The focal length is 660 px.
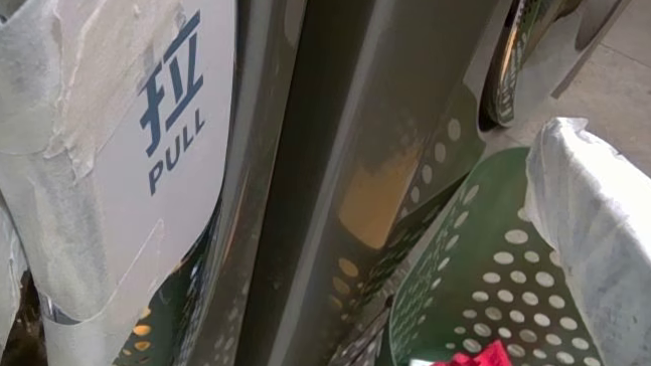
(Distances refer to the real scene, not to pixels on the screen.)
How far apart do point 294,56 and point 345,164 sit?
0.065m

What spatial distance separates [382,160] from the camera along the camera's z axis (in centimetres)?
29.4

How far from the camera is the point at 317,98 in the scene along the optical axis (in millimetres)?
240

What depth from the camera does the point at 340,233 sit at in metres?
0.320

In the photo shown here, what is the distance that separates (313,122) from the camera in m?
0.249

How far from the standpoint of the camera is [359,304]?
0.408 meters

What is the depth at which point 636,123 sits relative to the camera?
1.084 metres

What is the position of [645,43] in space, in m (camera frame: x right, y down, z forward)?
(0.559, -0.249, 1.238)

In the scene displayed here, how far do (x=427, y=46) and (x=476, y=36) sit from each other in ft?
0.103

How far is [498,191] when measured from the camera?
51.4 centimetres

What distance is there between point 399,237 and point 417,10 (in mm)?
186

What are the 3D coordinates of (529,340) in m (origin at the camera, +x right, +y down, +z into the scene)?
(0.170, 0.133, 0.582)

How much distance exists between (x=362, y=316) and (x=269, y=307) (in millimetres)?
100

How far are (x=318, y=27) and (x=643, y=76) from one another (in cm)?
110.1

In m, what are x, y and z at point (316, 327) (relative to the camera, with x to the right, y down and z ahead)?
(-0.007, 0.084, 0.387)

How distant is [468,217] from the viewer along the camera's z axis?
21.10 inches

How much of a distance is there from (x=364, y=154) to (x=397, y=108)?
0.078ft

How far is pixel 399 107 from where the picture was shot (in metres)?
0.270
